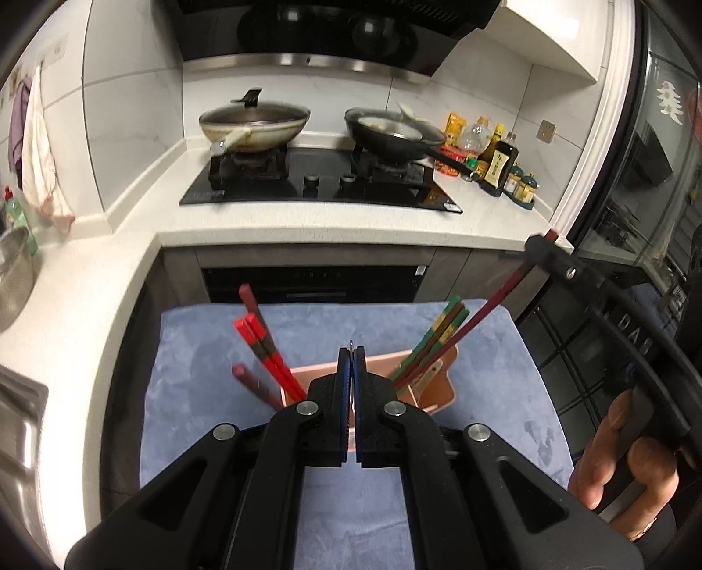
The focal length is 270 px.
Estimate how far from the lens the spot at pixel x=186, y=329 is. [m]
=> About 0.381 meters.
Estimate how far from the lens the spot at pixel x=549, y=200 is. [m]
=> About 0.858 meters.
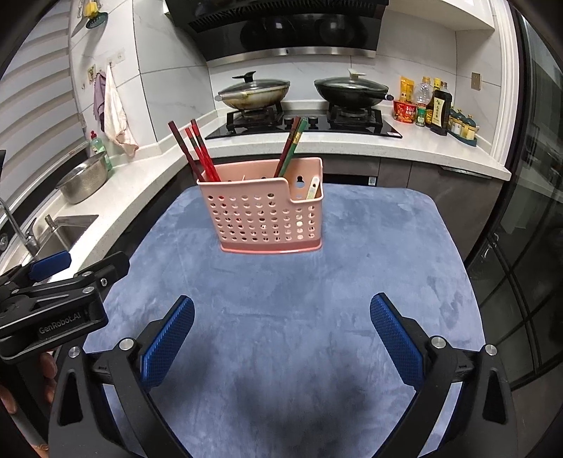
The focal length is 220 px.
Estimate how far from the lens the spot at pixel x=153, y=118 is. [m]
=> About 0.637 meters.
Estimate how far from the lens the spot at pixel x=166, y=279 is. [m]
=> About 0.355 meters.
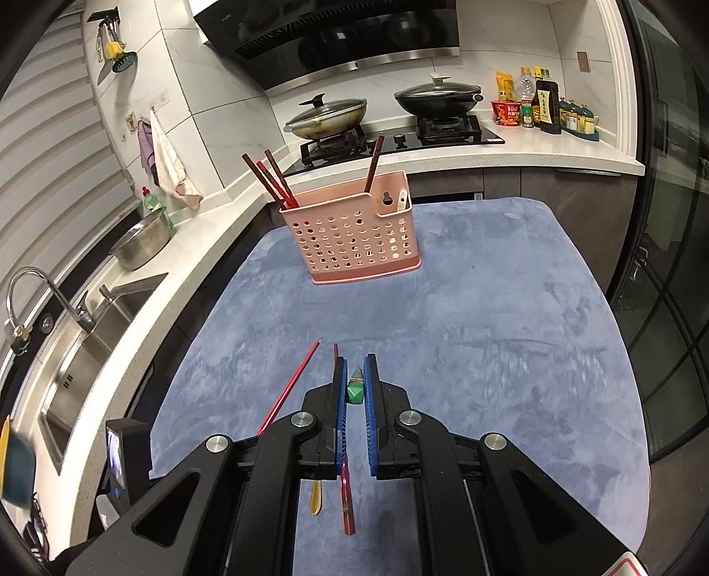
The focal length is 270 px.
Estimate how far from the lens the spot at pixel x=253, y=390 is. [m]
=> About 0.343 meters.
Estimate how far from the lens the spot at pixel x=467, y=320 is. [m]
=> About 0.333 meters.
